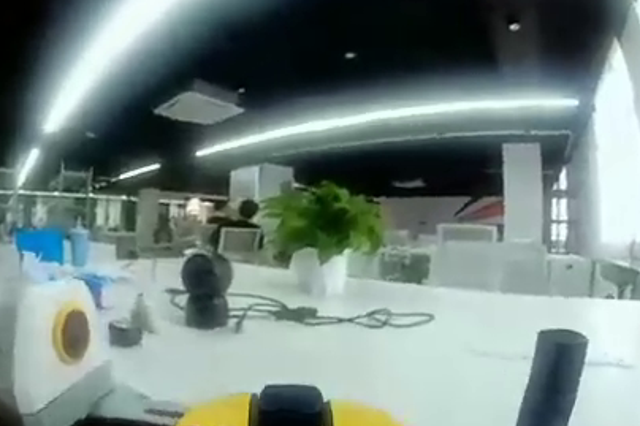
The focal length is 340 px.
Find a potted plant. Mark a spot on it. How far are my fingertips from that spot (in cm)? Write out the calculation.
Where the fingertips would meet: at (334, 374), depth ≈ 12.8 cm
Potted plant: at (327, 224), depth ≈ 87.5 cm
Ahead = object depth - fingertip depth = 87.5 - 12.8 = 74.7 cm
Right of the fingertips ≈ 4.3 cm
Down from the fingertips ≈ -9.2 cm
Straight-line distance = √(ahead² + right² + down²) = √(74.7² + 4.3² + (-9.2)²) = 75.4 cm
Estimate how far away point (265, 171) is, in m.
5.04
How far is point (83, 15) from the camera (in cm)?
179.0
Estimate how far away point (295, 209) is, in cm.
89.0
